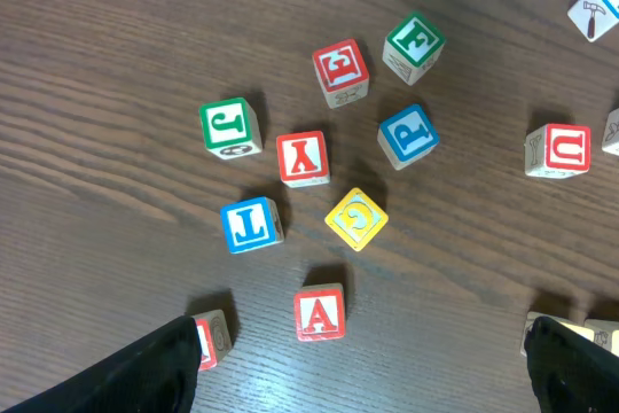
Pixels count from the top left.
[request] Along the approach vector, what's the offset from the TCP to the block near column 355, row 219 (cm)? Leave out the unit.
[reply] 13.7
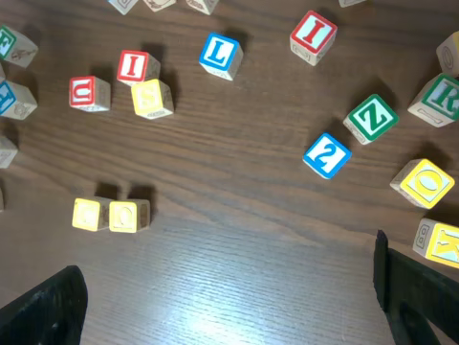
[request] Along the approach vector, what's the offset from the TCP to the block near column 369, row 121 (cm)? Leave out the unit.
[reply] 18.0
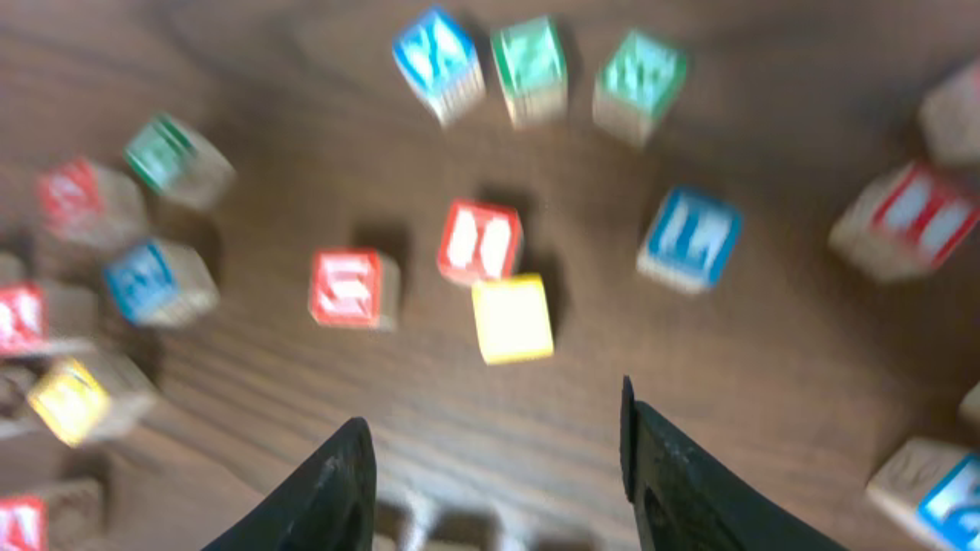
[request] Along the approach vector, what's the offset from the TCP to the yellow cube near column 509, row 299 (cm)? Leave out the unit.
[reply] 11.4
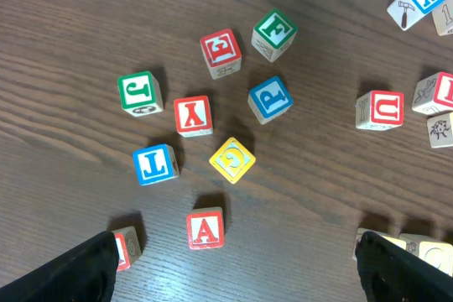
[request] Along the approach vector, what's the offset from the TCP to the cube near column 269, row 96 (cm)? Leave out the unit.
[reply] 16.6
